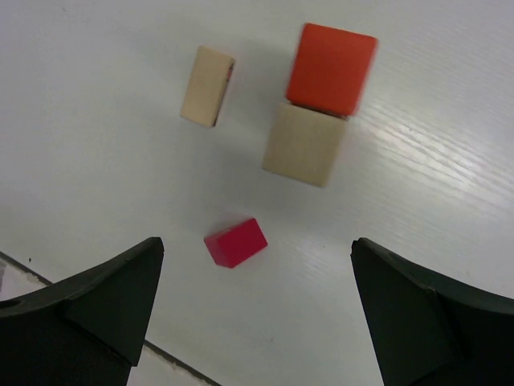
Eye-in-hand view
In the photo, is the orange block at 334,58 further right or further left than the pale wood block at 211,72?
right
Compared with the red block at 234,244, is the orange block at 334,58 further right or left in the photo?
right
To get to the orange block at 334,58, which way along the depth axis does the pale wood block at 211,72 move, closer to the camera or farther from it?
closer
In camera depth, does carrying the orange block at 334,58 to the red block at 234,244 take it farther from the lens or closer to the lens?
farther
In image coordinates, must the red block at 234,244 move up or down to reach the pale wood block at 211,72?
up
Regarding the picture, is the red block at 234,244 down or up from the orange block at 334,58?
down
